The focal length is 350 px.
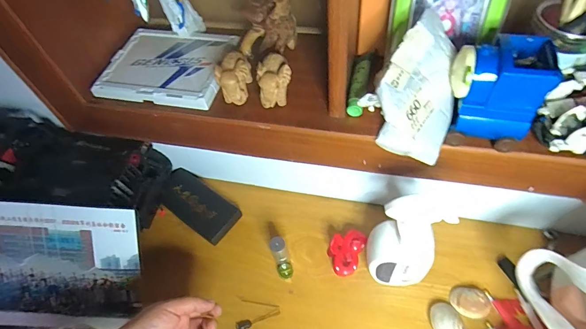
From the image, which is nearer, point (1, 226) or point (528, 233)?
point (1, 226)

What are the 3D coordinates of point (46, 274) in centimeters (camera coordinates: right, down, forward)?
(-37.1, 16.6, 52.3)

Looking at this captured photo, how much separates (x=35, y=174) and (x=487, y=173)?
67.2 centimetres

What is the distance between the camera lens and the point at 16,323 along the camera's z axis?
54.5 cm

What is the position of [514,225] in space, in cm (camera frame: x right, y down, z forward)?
(36.4, 10.0, 57.3)

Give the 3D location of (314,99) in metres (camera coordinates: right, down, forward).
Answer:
(0.033, -0.096, 0.517)

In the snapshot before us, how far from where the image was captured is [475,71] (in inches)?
14.27

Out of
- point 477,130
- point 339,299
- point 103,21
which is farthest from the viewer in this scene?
point 103,21

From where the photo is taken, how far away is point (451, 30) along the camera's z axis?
1.395 ft

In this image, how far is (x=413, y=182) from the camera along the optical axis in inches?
20.94

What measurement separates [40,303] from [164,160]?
28.7cm

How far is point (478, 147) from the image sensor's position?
417 millimetres

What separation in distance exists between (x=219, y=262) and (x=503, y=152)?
477mm

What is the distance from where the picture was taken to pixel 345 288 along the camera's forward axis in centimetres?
56.0

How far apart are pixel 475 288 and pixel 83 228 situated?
0.578m

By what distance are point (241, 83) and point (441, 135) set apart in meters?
0.271

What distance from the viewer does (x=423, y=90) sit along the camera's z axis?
391 millimetres

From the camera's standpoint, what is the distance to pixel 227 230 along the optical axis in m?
0.624

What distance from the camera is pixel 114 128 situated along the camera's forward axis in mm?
601

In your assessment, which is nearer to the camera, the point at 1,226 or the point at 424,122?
the point at 424,122

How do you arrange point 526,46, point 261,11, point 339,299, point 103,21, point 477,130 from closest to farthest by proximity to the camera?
point 526,46 → point 477,130 → point 261,11 → point 339,299 → point 103,21

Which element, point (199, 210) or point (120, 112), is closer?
point (120, 112)

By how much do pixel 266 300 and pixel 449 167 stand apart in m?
0.343
